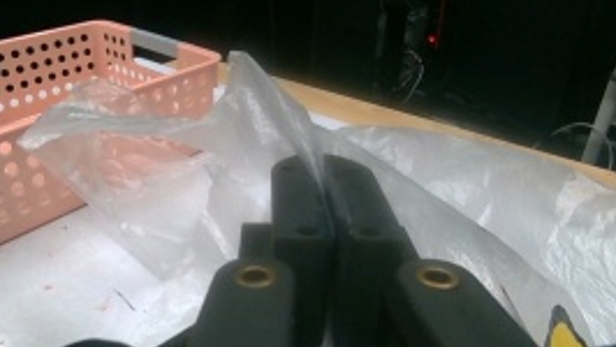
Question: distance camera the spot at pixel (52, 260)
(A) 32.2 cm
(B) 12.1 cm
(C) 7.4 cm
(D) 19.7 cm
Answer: (A)

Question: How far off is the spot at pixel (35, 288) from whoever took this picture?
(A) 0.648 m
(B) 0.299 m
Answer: (B)

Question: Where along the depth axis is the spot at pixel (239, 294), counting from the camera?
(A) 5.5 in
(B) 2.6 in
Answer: (B)

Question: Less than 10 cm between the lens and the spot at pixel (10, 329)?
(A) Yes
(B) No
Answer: (B)

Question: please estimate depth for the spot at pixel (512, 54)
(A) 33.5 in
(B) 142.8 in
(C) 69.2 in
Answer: (C)

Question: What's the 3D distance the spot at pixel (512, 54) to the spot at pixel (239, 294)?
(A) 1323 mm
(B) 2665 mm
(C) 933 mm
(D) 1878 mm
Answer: (D)

